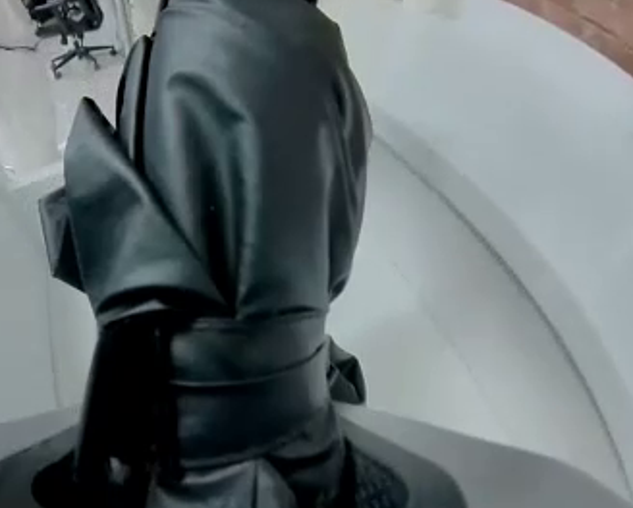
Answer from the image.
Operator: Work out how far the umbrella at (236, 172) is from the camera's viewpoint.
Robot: Approximately 69 millimetres.
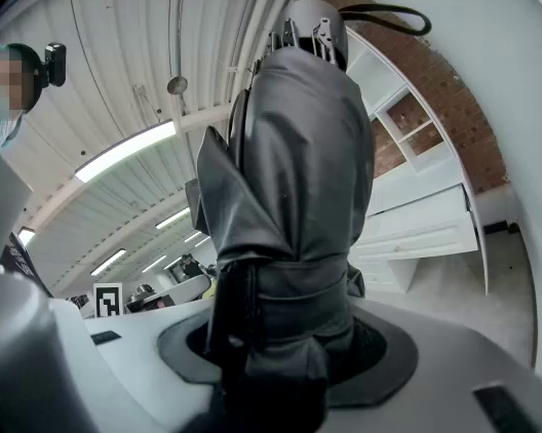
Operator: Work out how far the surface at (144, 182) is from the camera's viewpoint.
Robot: Approximately 2365 millimetres.
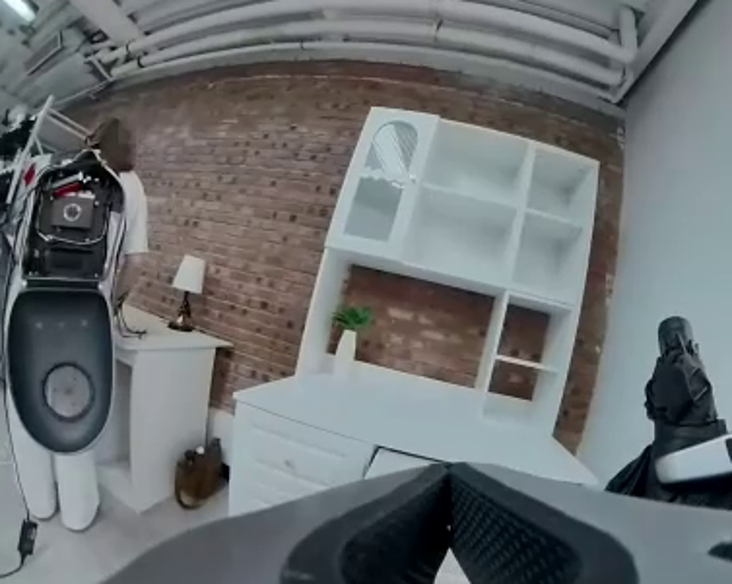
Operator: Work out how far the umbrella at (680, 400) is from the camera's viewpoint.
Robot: Approximately 152 millimetres.
